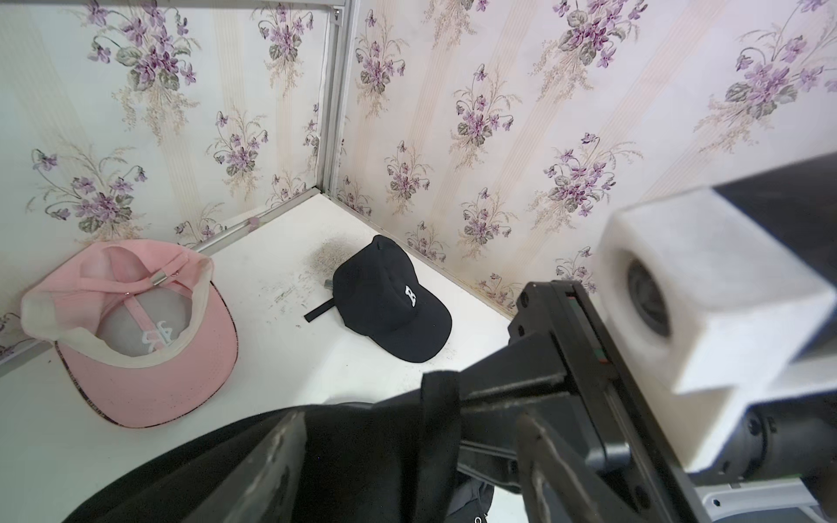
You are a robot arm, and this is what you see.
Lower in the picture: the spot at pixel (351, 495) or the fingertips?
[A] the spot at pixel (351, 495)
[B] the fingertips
A
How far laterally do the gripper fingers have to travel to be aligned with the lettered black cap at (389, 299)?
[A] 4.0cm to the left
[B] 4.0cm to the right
A
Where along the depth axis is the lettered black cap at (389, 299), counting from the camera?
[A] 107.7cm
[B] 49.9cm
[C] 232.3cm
B
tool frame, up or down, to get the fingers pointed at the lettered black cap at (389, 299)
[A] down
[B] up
A
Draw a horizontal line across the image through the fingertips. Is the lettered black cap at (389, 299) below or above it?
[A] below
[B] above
B
